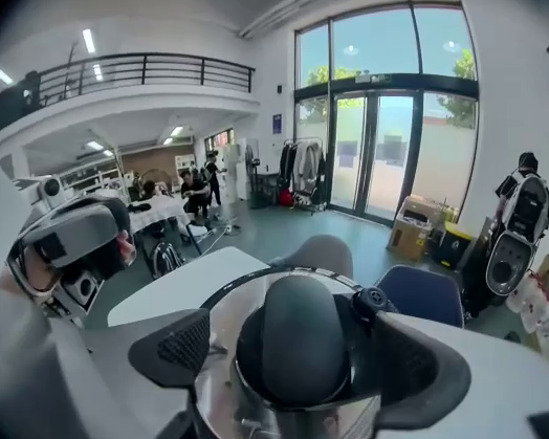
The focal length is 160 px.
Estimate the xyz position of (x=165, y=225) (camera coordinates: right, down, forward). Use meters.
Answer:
(-2.342, 0.088, 3.081)

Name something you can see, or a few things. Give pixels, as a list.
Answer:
- black lid knob (293, 336)

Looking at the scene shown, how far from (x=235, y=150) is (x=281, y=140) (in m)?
2.055

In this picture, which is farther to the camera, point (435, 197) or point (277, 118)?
point (277, 118)

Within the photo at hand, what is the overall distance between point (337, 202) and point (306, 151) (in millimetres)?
1618

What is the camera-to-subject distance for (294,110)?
4.286 metres

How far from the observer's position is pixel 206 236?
3027 millimetres

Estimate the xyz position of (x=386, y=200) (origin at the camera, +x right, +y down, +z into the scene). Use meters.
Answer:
(2.546, -0.492, 3.143)

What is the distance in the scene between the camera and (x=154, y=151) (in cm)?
650.0

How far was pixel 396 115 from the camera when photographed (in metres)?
2.459

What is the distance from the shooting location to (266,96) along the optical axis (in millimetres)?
4530

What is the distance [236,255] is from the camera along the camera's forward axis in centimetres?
85.9

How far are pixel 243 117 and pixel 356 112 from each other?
426.2 cm

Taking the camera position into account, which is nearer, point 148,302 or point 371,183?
point 148,302

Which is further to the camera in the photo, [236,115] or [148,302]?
[236,115]

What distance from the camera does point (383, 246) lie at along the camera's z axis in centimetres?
250.4

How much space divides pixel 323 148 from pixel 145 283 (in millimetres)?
4675

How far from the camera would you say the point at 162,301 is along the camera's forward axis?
53.6 centimetres
